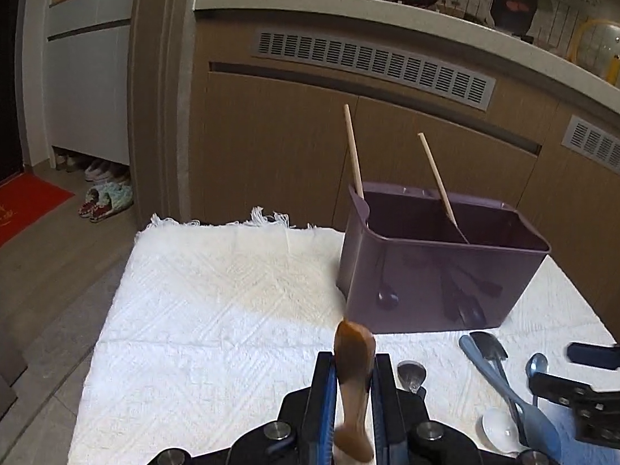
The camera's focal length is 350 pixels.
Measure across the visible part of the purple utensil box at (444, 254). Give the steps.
True size ≈ 13.5 cm
Endpoints: (433, 331), (453, 194)
Apparent size = √((453 − 433)² + (331 − 194)²) = 138 px
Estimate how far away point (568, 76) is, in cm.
55.2
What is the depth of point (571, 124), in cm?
62.8
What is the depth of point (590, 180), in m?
0.681
